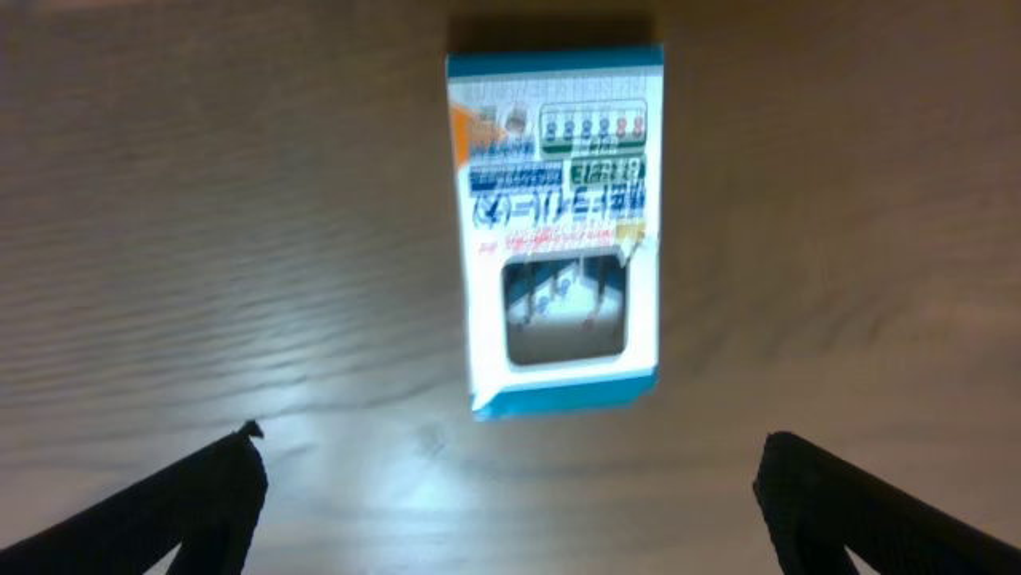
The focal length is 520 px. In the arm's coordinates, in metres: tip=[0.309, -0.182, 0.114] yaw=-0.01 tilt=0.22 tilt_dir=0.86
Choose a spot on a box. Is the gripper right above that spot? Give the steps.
Box: pixel (554, 111)
Going straight down, the gripper lands at: (467, 308)
Offset right in the image ≈ 0.031 m
Offset up in the image ≈ 0.070 m
Image right, in the arm's axes = (cos(yaw), sin(yaw)) = (cos(-0.01), sin(-0.01)) = (1.000, -0.010)
Image up, in the arm's axes = (-sin(yaw), cos(yaw)) = (0.010, 1.000)
Move = offset right × image right + offset up × image up = 0.031 × (1.000, -0.010) + 0.070 × (0.010, 1.000) = (0.032, 0.070) m
New position = tip + move = (0.309, -0.182) + (0.032, 0.070) = (0.341, -0.112) m
Length of the move = √(0.032² + 0.070²) = 0.077 m
Lined up (within 0.02 m)? 0.077 ≥ 0.02, so no
